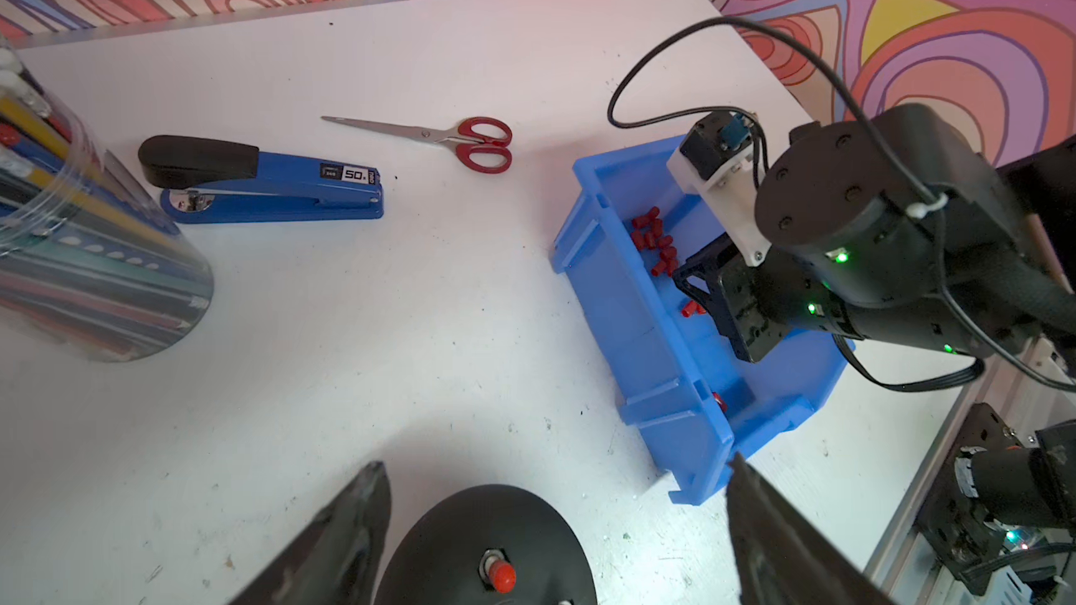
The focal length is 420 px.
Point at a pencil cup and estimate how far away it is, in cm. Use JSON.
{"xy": [75, 264], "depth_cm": 19.7}
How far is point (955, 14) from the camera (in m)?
0.544
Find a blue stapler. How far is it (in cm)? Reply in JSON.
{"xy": [225, 181], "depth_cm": 29.6}
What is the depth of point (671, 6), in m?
0.675
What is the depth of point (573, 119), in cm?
49.6
